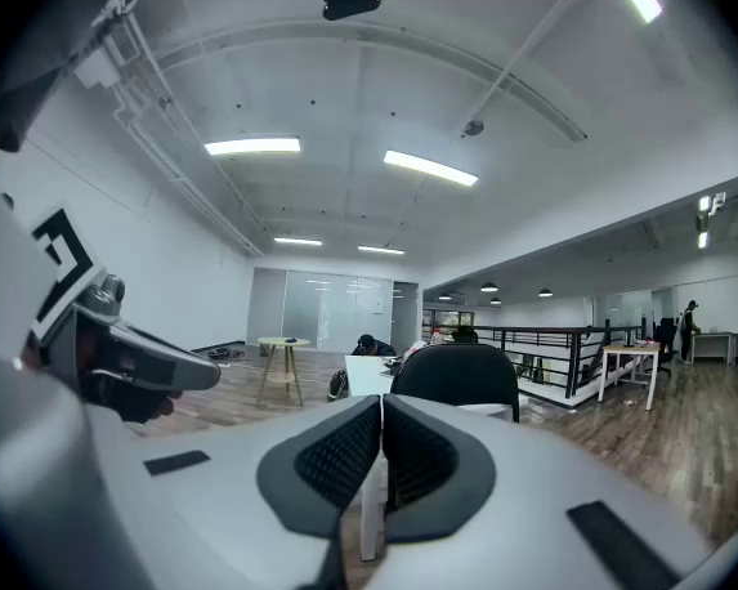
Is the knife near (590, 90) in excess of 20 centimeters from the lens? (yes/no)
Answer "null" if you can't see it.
null
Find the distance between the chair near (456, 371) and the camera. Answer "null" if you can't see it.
52.4 centimeters
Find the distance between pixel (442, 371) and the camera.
51.8 centimeters
